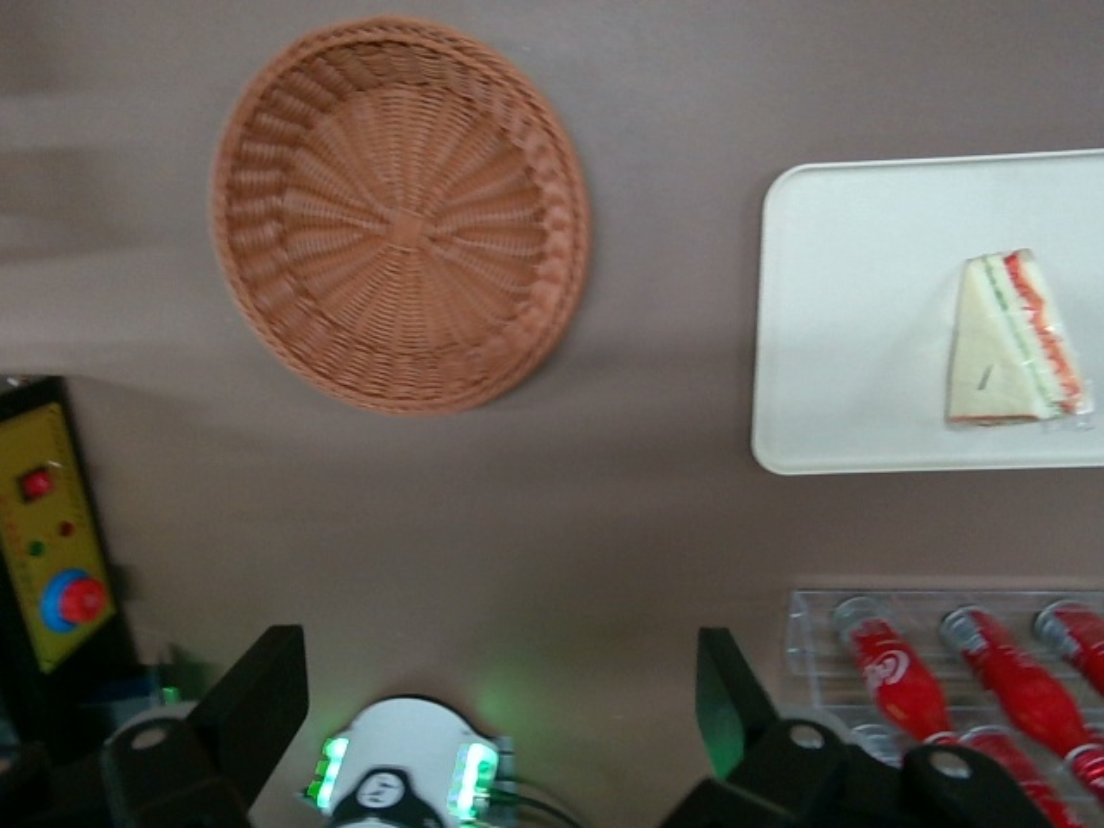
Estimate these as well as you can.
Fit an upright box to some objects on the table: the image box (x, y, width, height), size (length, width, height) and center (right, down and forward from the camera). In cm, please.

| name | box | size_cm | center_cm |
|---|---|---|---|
| round wicker basket | [214, 17, 376, 397] | [28.4, 28.1, 6.1] | [-11.7, -14.5, 53.9] |

